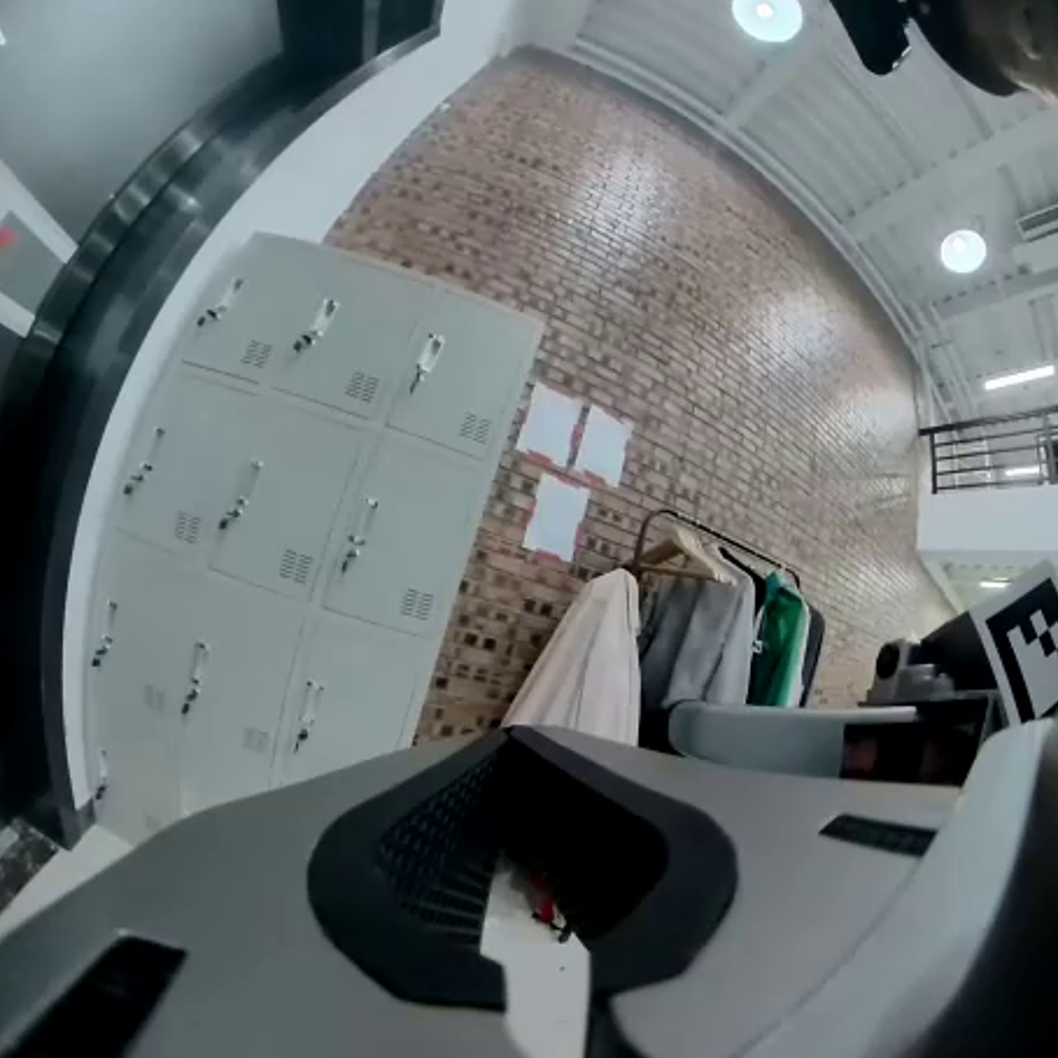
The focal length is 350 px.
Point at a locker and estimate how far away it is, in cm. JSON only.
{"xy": [408, 518], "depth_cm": 78.7}
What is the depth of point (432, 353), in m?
0.800
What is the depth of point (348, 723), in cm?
74.0
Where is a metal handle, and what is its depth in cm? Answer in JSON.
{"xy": [243, 502], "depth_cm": 67.6}
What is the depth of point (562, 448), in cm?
135.2
